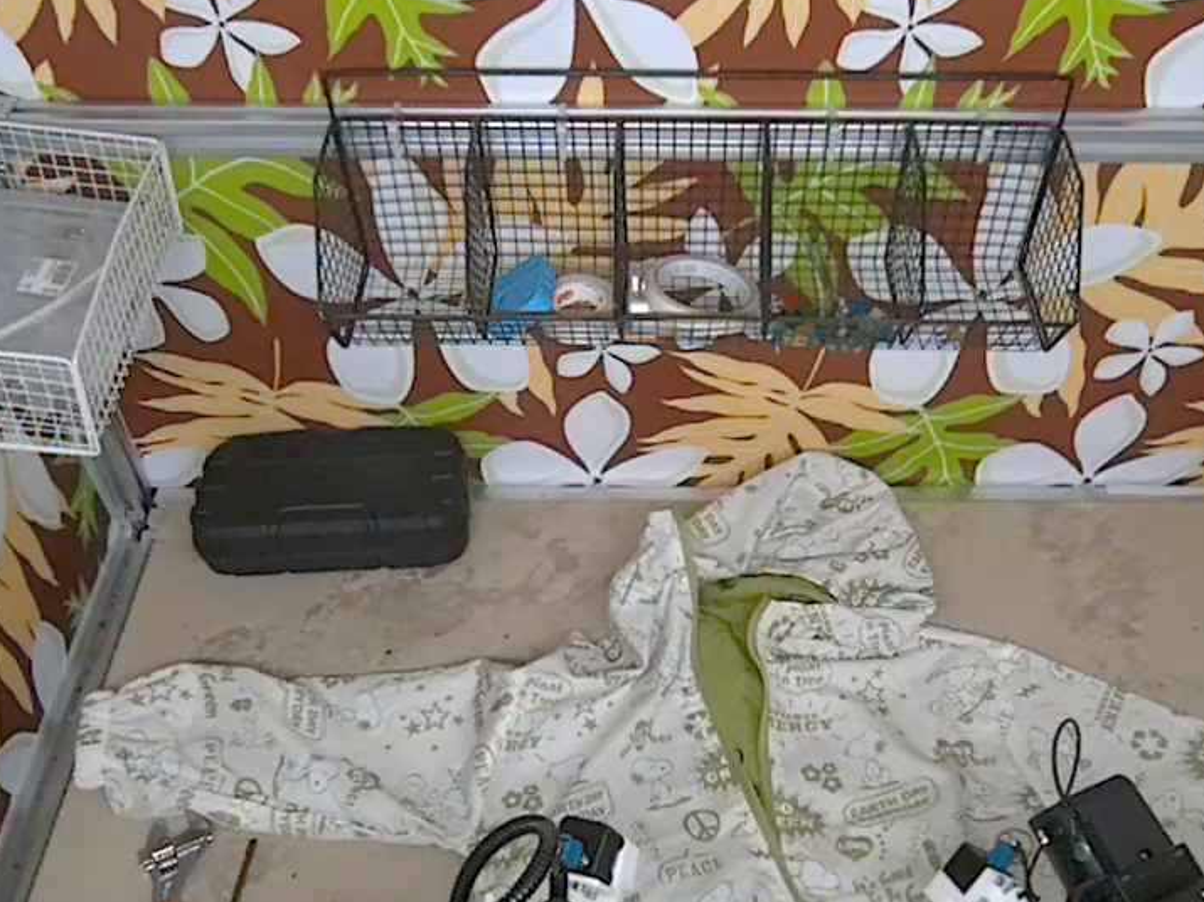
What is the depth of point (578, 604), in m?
1.145
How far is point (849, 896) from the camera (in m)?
0.952
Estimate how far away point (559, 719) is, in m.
1.030
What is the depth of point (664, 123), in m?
0.930
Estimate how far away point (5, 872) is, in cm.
102.6
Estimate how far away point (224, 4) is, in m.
0.892
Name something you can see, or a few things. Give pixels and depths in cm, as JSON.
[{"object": "black plastic case", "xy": [265, 500], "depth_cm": 116.1}, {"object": "larger tape roll", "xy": [726, 286], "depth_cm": 99.5}, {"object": "black wire shelf basket", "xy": [521, 206], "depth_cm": 97.7}, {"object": "blue object in basket", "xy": [532, 286], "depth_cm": 94.4}, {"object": "white wire basket", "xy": [4, 286], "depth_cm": 87.3}]
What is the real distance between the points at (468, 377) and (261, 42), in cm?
34.1
